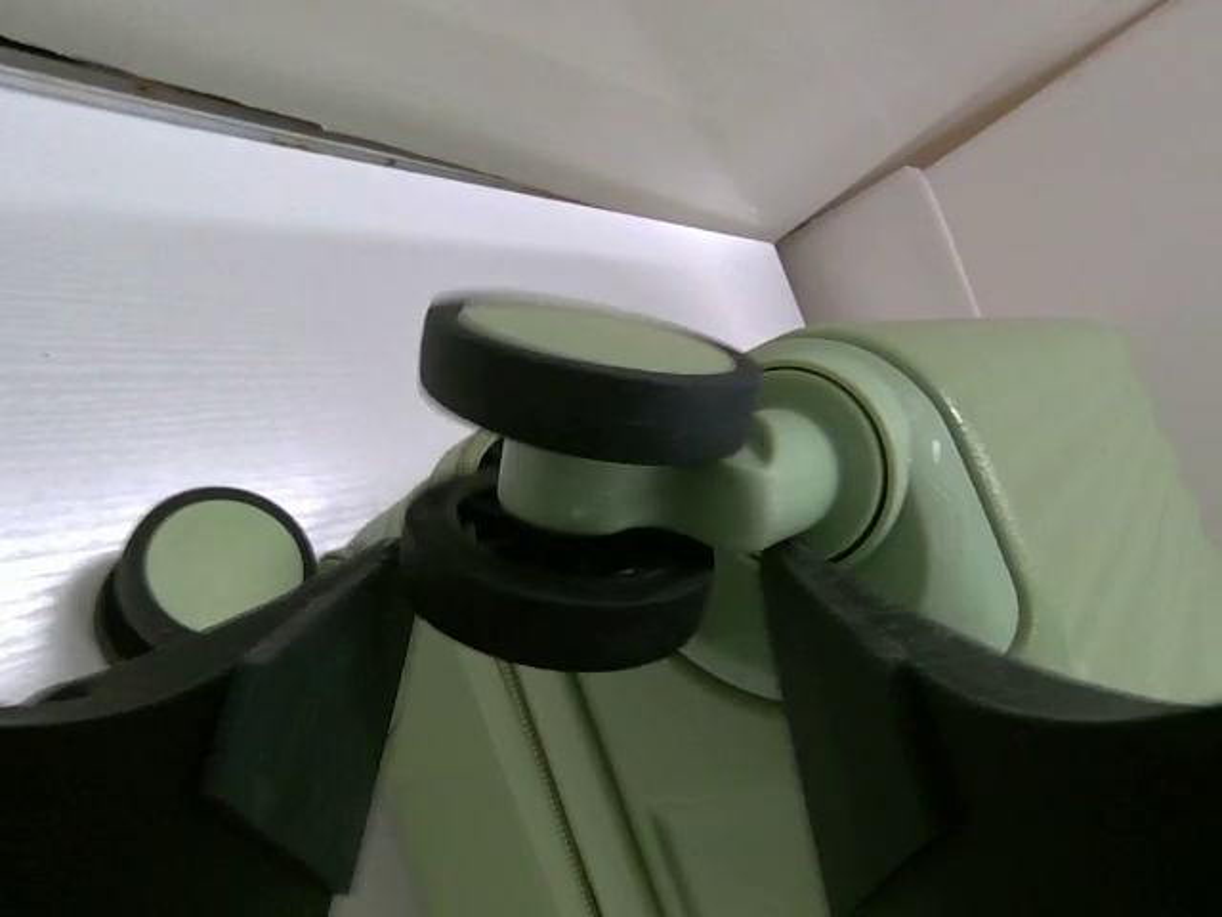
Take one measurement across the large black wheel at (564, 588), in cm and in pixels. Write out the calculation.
Actual span ≈ 4.7 cm
Edge pixels: (405, 533), (692, 633)
Span in pixels = sqrt((692 - 405)^2 + (633 - 533)^2) = 304 px
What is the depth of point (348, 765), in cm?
10.4
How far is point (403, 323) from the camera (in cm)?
36.8
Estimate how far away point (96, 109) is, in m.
0.291
